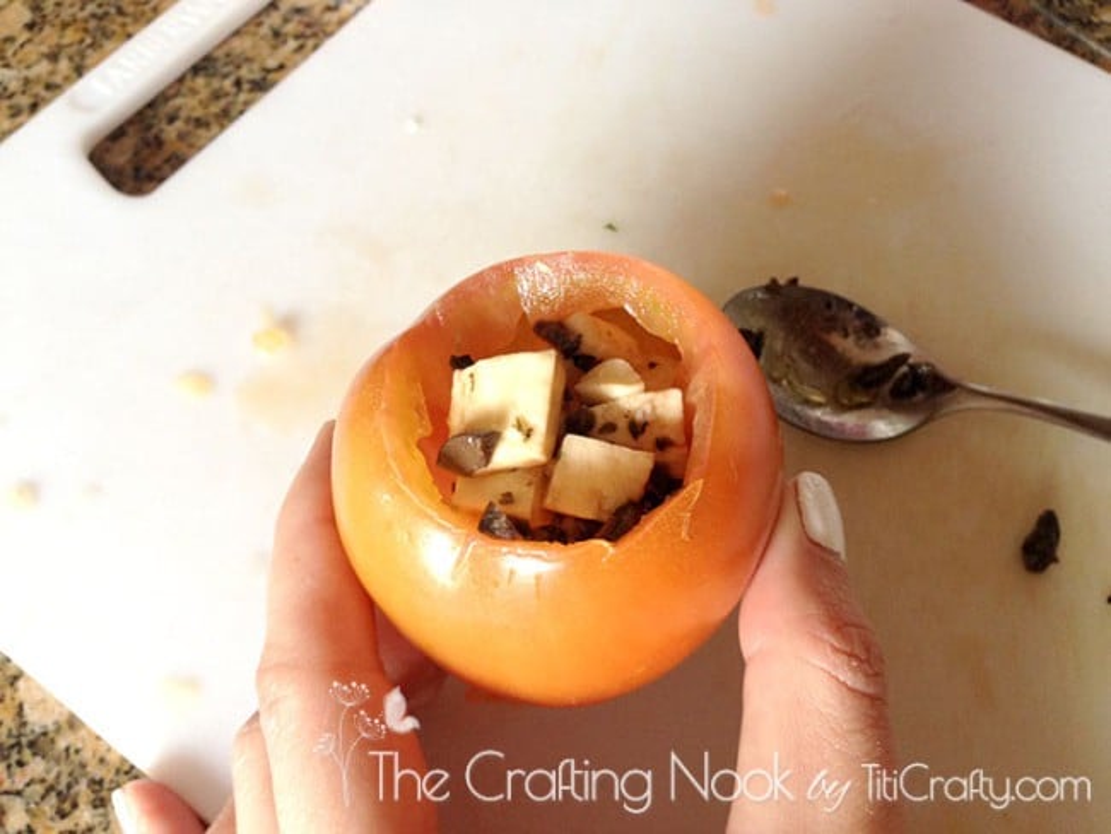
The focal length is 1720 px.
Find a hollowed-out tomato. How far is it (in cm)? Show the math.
Location: (556, 585)
Endpoints: (358, 571), (771, 411)
Size in pixels = √((771 − 358)² + (571 − 411)²) = 443 px
Physical size ≈ 7.1 cm
Distance = focal length × physical size / size in pixels = 1720 × 7.1 / 443 = 27.6 cm
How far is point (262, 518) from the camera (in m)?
0.35
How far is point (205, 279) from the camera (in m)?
0.38
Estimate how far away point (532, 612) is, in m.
0.26
